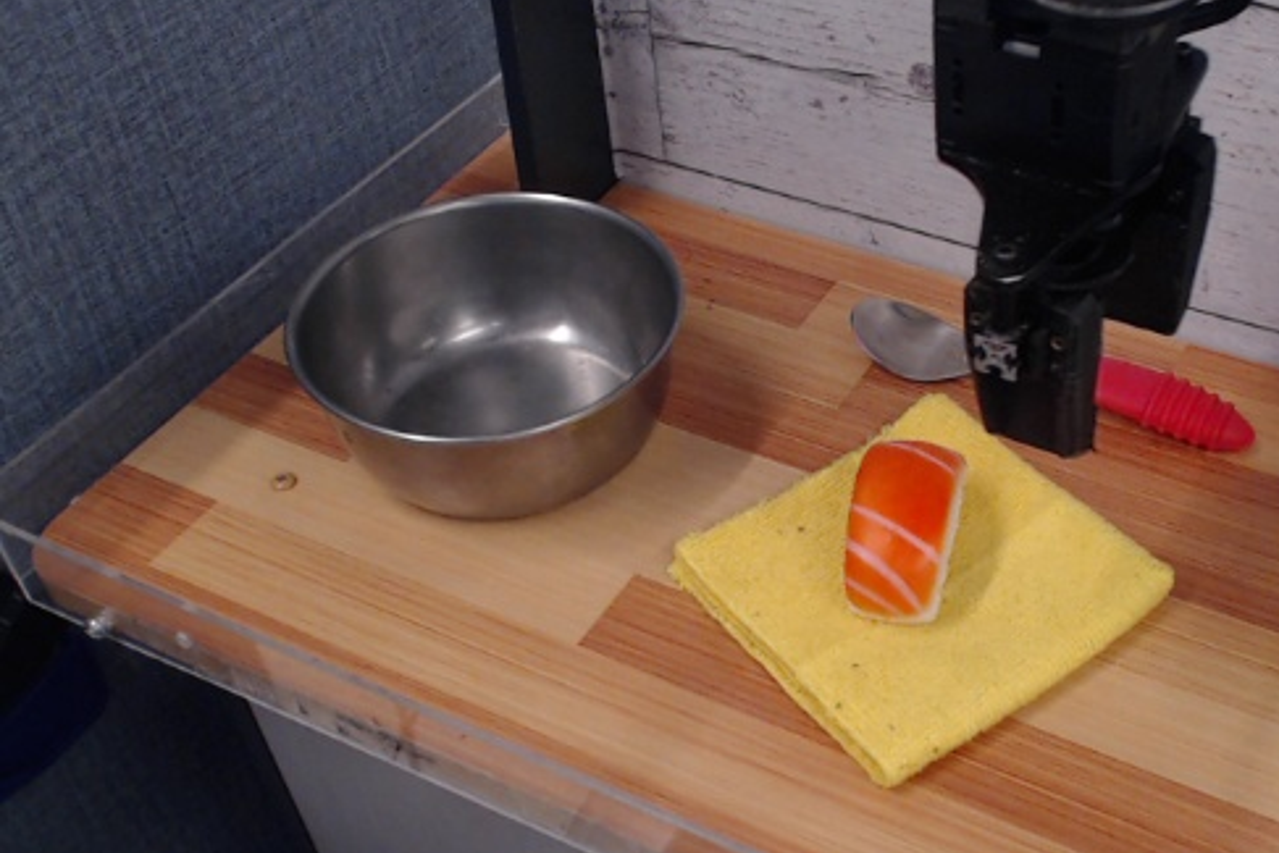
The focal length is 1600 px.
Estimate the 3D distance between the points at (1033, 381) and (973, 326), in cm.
2.3
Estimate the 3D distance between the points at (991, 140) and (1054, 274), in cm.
3.5
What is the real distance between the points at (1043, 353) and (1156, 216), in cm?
6.8
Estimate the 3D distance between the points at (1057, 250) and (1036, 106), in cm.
3.3
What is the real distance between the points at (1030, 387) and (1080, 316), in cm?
3.3
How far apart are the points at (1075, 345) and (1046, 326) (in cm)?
0.7
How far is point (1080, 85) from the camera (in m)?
0.334
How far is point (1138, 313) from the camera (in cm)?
41.8
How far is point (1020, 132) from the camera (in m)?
0.350
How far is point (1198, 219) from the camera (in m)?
0.393
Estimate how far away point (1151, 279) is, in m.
0.408
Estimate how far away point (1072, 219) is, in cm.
34.0
